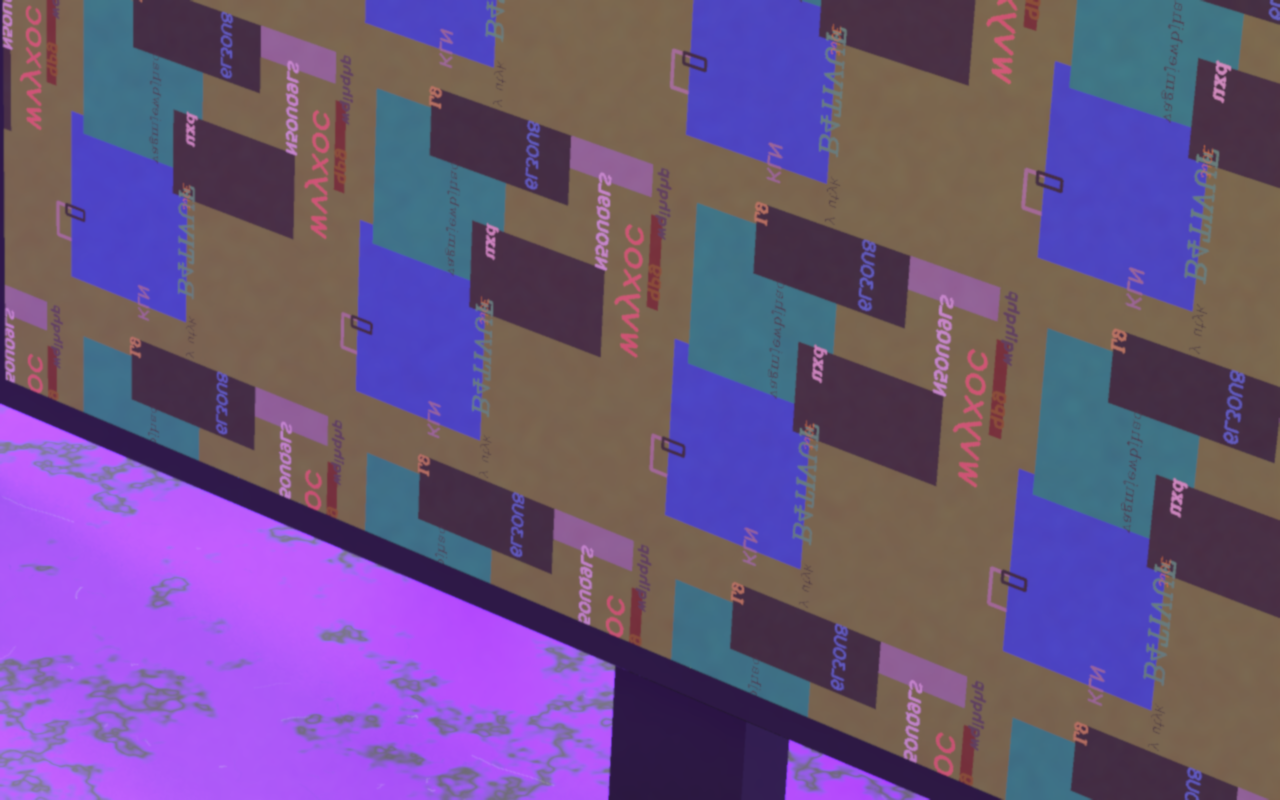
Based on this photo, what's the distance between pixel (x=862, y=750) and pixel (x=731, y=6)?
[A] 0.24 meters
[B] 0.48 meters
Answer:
A
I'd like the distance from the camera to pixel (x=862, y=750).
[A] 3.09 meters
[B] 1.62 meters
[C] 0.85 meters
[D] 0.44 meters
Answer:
B
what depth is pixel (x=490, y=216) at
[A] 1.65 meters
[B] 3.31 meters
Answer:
A
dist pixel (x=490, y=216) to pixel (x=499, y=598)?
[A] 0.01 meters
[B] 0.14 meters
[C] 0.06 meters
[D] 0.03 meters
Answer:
B
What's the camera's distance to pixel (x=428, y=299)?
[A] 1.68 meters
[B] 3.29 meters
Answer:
A
